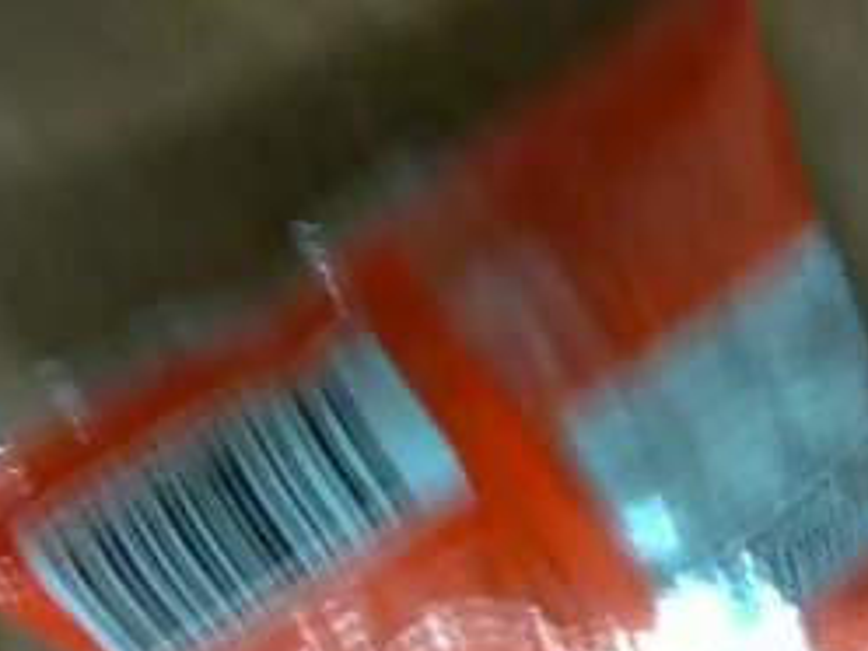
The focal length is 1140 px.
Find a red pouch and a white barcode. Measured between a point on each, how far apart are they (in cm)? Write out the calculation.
Red pouch: at (495, 537), depth ≈ 12.6 cm
White barcode: at (267, 495), depth ≈ 12.1 cm
Difference across the image ≈ 2.5 cm
Depth difference = 12.6 - 12.1 = 0.5 cm
Total distance = √(difference across the image² + depth difference²) = √(2.5² + 0.5²) = 2.5 cm
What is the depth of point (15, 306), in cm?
14.2
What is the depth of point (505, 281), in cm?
12.1
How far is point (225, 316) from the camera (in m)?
0.14
